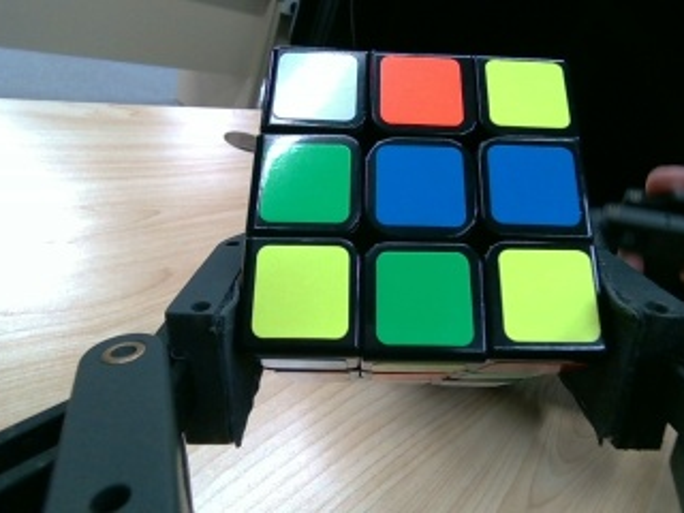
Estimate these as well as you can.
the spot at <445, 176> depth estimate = 8 cm.
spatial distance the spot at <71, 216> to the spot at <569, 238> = 30 cm.
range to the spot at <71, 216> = 29 cm.
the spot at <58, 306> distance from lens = 23 cm.
